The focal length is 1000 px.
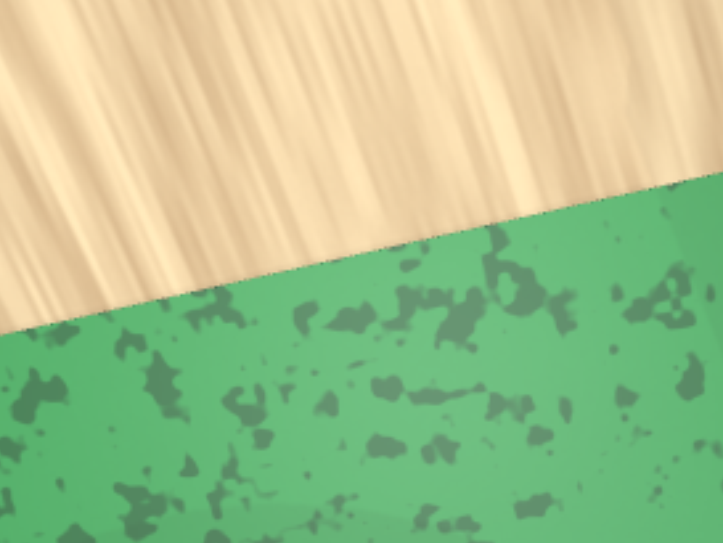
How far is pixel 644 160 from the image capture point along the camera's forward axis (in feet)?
0.266

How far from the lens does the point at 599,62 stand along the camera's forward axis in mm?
79

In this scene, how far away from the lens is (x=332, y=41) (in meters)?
0.079

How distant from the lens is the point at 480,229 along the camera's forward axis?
0.082 m

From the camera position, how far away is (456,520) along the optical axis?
90mm

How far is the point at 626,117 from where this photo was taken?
80 millimetres
